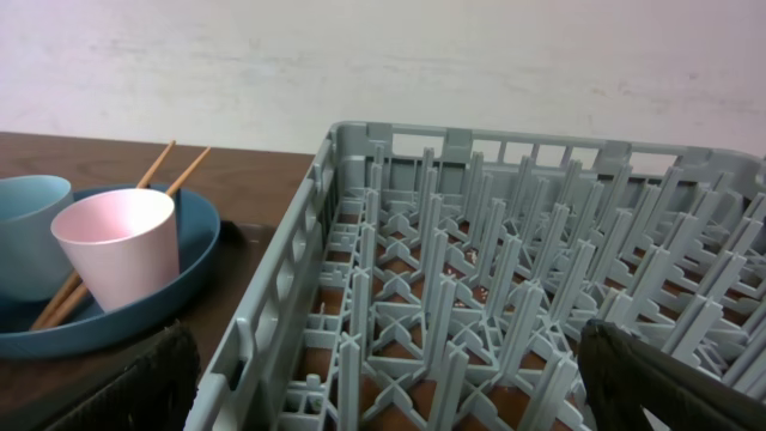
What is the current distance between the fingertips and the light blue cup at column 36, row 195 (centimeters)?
35.7 cm, roughly.
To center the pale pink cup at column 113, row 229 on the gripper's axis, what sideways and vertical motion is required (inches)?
In the gripper's own frame, pointing the fingers straight at the pale pink cup at column 113, row 229 calls for a shift of 8.3 in to the left and 2.6 in down.
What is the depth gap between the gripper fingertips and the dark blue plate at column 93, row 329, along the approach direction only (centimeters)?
Still 12.3 cm.
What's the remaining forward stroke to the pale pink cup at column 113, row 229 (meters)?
Approx. 0.197 m.
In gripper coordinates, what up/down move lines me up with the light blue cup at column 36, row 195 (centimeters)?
The gripper's vertical error to the light blue cup at column 36, row 195, expressed in its own frame, is 4.5 cm down.
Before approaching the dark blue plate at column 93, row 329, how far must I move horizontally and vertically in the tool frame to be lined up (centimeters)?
The gripper should go 18.6 cm to the left and 10.1 cm down.
